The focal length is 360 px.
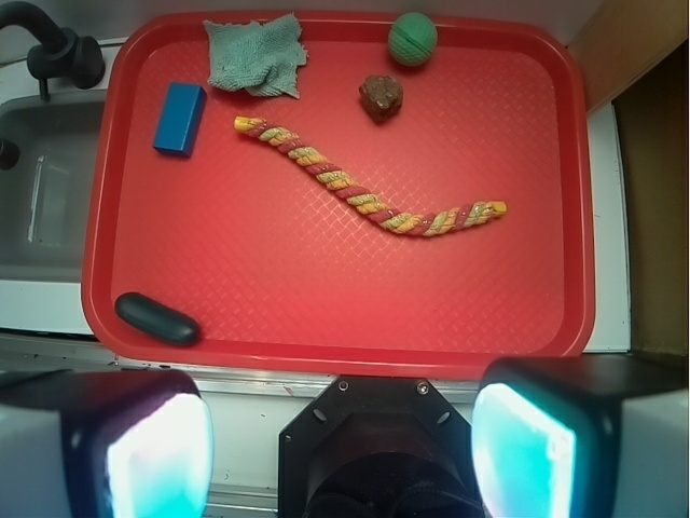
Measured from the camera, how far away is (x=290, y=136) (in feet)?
1.070

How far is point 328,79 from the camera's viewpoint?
0.337 meters

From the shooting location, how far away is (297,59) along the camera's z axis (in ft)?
1.089

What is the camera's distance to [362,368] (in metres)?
0.298

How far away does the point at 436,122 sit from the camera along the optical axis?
1.093 ft

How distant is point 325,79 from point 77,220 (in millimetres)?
280

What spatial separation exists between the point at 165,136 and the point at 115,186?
0.220ft

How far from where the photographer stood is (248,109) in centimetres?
33.6

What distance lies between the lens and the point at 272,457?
0.315 meters

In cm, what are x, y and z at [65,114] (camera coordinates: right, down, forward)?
(-27.2, -15.5, 34.6)

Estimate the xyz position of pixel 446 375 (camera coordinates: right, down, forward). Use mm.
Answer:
(100, 93, 297)

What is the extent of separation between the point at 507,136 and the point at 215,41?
296 mm

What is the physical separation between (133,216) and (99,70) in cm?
15.9

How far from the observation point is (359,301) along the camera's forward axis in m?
0.320

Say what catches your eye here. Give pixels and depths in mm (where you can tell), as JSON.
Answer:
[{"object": "blue cloth", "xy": [257, 54], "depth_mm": 327}, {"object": "red tray", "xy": [323, 351], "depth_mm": 311}, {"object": "blue block", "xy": [179, 118], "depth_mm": 325}, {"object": "green ball", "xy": [413, 39], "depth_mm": 309}, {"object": "yellow-and-red rope", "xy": [367, 202]}]
